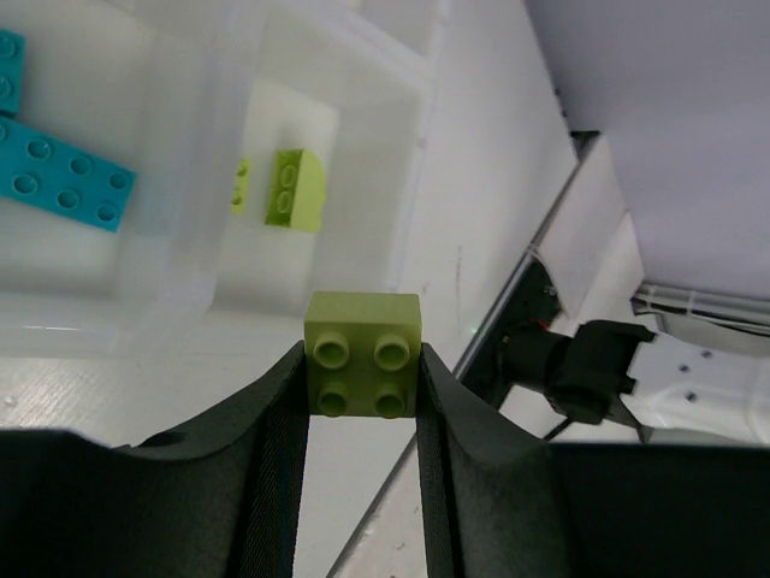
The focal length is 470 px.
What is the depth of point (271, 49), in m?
0.240
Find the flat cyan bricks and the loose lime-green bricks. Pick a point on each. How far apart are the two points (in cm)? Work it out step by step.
Flat cyan bricks: at (66, 187), depth: about 21.0 cm
Loose lime-green bricks: at (295, 189), depth: about 27.9 cm
Gap across the image: about 9.2 cm
Depth gap = 27.9 - 21.0 = 6.9 cm
Straight-line distance = sqrt(gap across the image^2 + depth gap^2) = sqrt(9.2^2 + 6.9^2) = 11.5 cm
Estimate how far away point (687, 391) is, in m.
0.340
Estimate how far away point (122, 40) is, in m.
0.232
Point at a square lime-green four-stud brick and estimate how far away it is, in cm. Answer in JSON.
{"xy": [363, 355], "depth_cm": 12.7}
